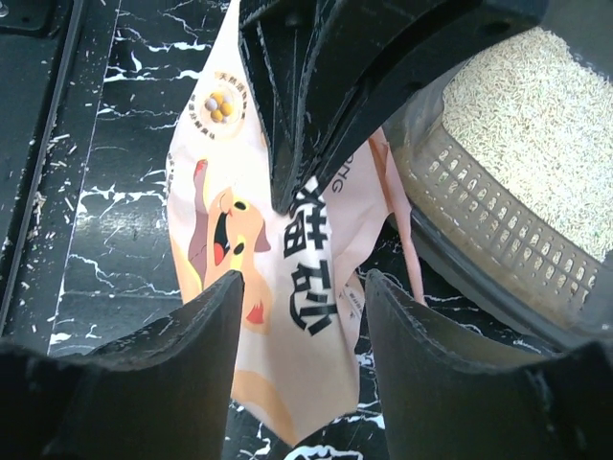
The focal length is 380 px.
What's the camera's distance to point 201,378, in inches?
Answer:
3.4 inches.
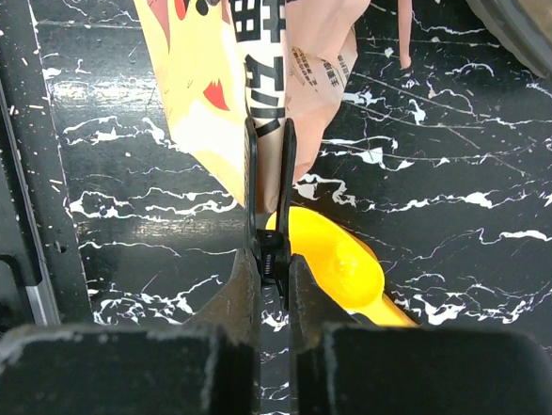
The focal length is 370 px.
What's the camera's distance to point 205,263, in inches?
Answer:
13.3 inches.
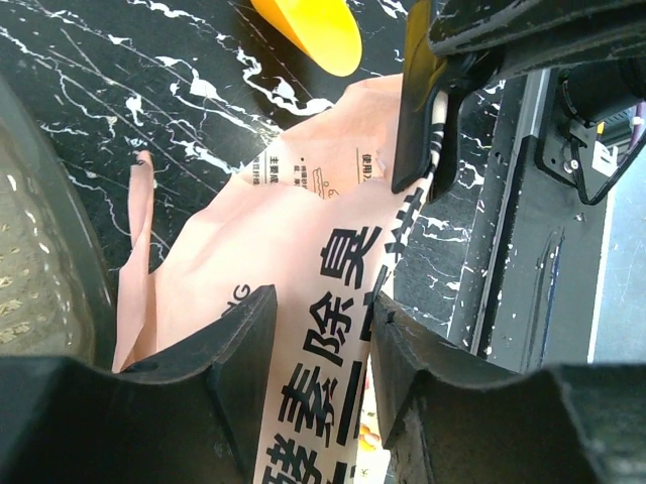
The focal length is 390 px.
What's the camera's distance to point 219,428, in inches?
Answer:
3.0 inches.
